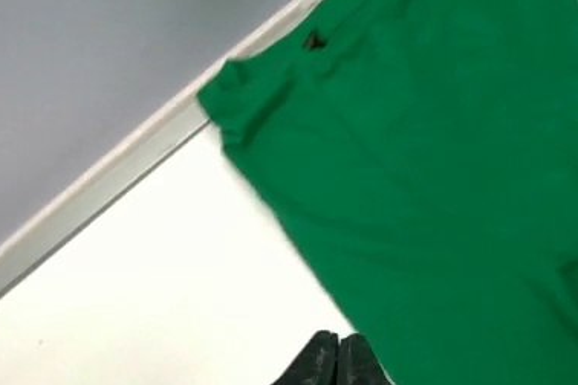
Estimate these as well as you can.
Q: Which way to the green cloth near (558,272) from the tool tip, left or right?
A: Right.
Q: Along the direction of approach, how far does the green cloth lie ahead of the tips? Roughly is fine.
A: 13 cm.
